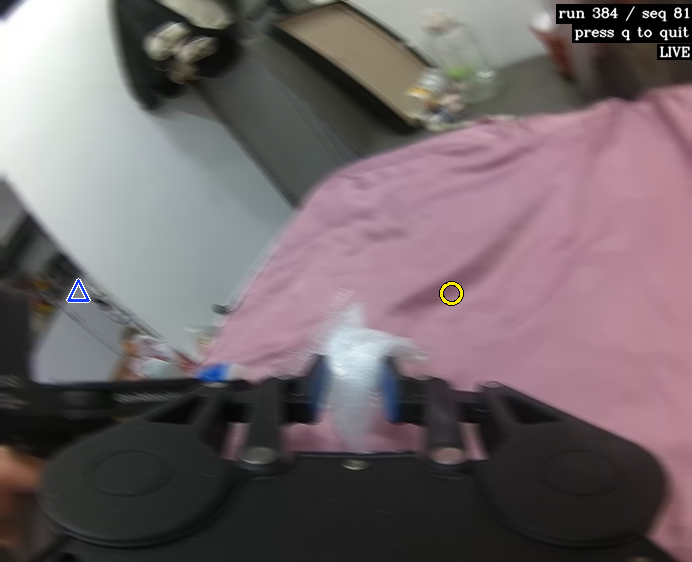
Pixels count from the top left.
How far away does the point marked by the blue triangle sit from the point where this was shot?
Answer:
1.704 meters.
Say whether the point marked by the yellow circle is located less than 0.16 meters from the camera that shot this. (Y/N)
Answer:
N.
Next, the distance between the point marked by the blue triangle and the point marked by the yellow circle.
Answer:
2.544 meters.
